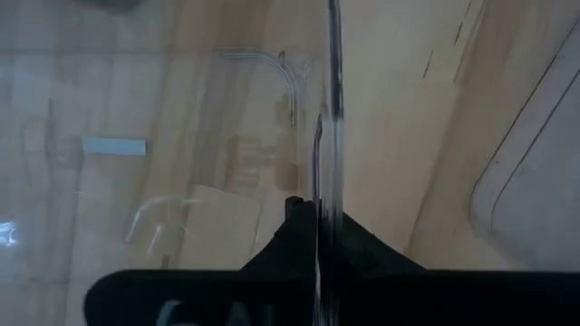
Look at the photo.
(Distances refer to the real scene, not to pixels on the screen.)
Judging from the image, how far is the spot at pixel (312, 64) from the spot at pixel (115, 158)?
Close to 12.9 cm.

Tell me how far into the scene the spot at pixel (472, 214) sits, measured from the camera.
It's about 17.6 cm away.

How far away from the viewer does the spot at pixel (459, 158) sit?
It's roughly 17.0 cm from the lens.

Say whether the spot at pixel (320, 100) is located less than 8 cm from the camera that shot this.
no

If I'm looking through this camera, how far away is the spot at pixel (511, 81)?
The depth is 16.2 cm.

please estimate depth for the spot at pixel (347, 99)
The spot at pixel (347, 99) sits about 16.6 cm away.

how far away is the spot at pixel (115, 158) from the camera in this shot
Roughly 17.5 cm from the viewpoint.

